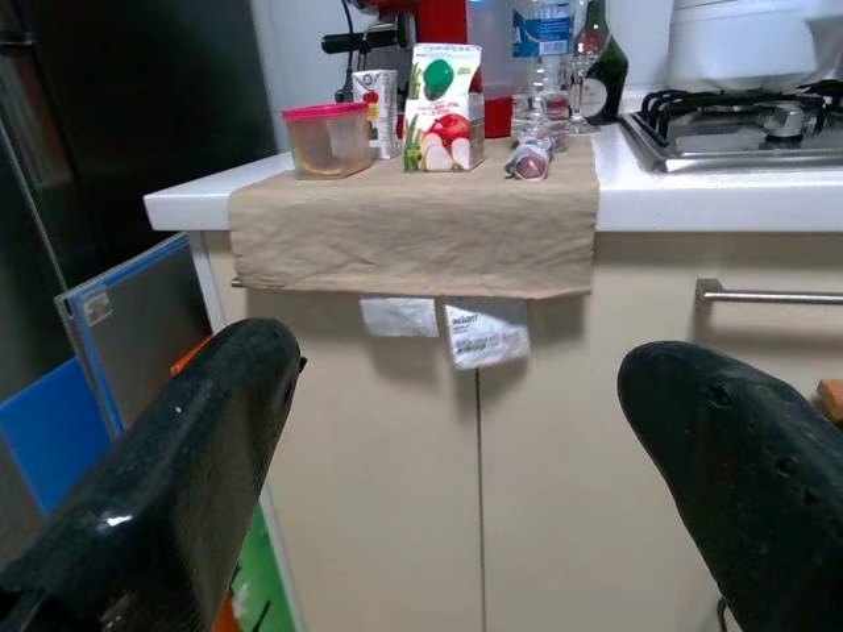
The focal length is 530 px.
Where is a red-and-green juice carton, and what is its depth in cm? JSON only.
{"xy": [445, 104], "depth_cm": 49.0}
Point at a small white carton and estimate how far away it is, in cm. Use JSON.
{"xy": [378, 104], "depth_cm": 59.7}
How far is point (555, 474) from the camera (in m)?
0.55
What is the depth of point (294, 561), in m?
0.72
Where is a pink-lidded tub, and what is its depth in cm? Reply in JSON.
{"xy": [328, 136], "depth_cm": 49.7}
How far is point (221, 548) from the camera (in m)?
0.07
